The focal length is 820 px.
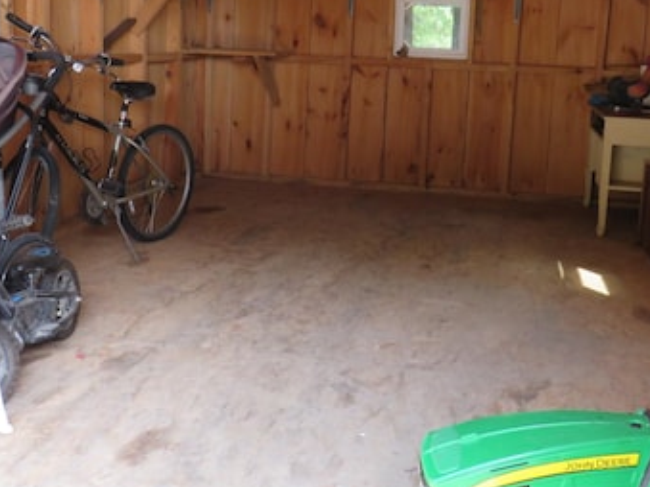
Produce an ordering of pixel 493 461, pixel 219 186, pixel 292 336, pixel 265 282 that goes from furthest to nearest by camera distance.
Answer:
pixel 219 186 > pixel 265 282 > pixel 292 336 > pixel 493 461

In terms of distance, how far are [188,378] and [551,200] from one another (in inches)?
181

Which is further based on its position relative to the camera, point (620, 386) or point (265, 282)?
point (265, 282)

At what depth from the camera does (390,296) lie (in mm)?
4329

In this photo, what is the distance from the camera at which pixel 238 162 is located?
7.63m

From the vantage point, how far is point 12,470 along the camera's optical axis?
8.36ft

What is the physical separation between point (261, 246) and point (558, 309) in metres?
1.94

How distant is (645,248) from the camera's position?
5.32 metres

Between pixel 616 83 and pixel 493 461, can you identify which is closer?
pixel 493 461

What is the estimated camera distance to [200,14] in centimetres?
737

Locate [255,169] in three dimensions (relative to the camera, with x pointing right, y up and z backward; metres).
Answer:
(-0.64, 0.70, -7.62)

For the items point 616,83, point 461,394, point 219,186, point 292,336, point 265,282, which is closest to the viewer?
point 461,394

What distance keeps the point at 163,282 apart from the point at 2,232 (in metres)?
1.36

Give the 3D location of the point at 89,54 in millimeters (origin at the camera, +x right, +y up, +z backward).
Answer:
(-1581, 1269, -5437)

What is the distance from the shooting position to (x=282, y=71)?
739cm

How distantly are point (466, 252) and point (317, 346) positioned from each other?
6.30 ft

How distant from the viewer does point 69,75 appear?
5.22m

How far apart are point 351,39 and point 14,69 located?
4.35 metres

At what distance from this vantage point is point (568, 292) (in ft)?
14.6

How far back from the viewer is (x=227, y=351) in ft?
11.6

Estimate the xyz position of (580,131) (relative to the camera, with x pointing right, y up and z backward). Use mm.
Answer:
(2202, 969, -6929)

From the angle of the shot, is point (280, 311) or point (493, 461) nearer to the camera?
point (493, 461)

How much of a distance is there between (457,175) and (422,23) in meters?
1.39
